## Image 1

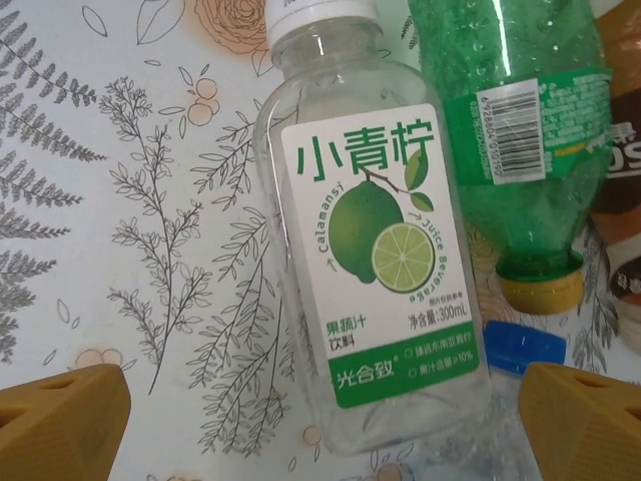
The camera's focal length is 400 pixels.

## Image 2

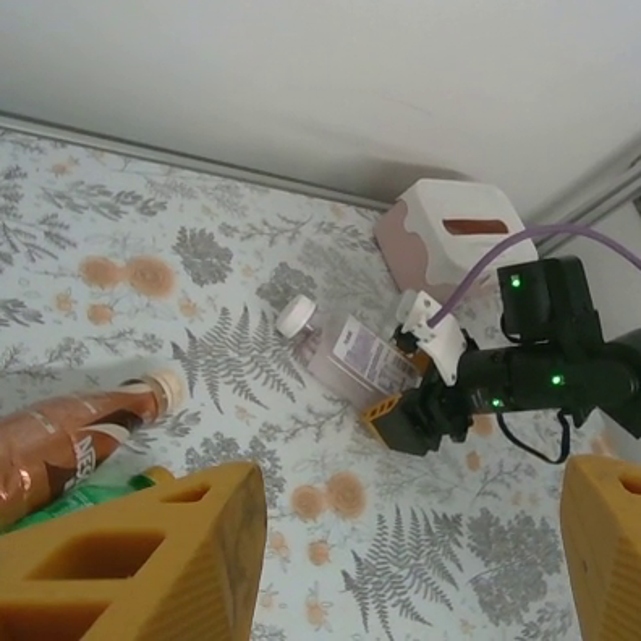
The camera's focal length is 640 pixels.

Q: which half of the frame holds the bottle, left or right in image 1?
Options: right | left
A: right
